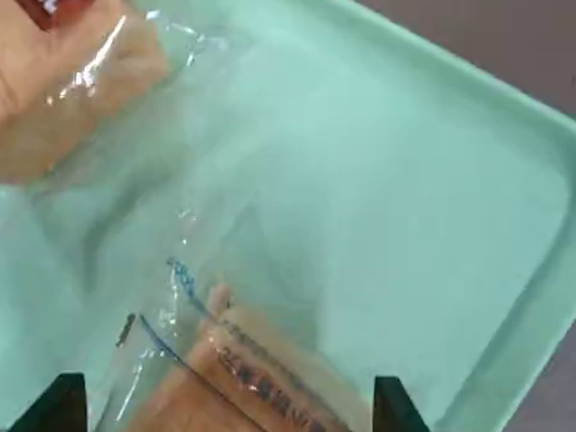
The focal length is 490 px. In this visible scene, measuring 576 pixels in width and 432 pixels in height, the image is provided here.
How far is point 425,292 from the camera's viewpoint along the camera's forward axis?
0.169 meters

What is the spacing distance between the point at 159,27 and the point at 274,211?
73 millimetres

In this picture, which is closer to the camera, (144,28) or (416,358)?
(144,28)

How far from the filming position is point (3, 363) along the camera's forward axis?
172 millimetres

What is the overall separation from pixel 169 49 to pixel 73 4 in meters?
0.035

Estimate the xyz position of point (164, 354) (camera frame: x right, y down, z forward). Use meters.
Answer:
(-0.043, 0.048, 0.167)

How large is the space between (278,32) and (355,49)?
0.026m

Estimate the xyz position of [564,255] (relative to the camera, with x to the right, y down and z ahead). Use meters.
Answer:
(0.091, 0.013, 0.166)

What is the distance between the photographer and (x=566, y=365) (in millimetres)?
169

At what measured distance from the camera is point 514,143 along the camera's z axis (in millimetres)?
164

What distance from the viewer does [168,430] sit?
0.463ft

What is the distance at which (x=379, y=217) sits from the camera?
0.167 meters

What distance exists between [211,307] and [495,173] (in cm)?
10.5

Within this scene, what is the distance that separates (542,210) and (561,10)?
0.064 metres

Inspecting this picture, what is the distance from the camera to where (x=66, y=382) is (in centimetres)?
12.8

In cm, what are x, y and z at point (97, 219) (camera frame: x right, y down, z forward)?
(-6.7, 0.1, 16.9)

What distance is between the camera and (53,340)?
0.172m

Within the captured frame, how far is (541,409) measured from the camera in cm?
17.1
